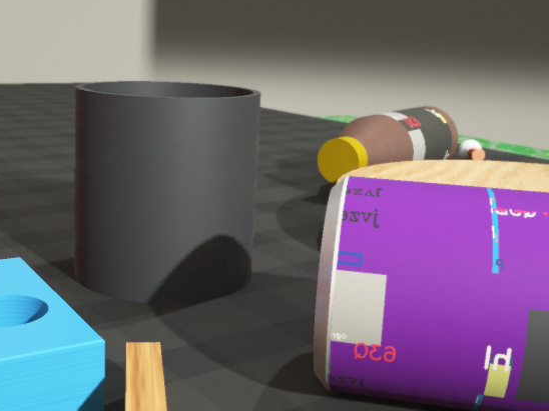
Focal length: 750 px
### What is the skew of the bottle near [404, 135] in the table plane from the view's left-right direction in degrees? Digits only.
58

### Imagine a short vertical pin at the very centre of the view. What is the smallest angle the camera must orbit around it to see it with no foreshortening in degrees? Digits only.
13

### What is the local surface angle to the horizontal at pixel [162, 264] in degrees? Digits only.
90

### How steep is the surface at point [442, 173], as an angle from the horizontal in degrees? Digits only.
49

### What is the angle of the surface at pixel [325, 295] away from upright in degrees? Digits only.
8

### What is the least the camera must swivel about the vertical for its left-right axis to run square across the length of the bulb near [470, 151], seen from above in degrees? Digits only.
3

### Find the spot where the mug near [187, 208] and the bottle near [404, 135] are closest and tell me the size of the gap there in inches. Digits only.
4.3

